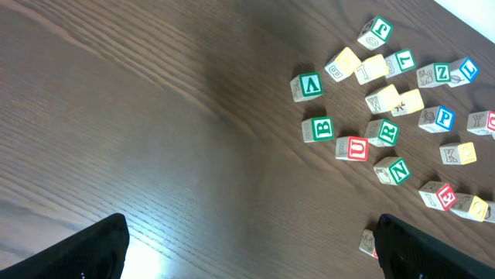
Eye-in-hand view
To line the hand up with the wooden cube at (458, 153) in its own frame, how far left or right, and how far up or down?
31.3 centimeters right; 11.0 centimeters down
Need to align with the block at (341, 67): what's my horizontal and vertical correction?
12.4 centimeters right; 1.2 centimeters up
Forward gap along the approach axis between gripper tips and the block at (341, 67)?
27.6 centimeters
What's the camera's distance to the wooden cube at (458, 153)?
37.2 centimeters
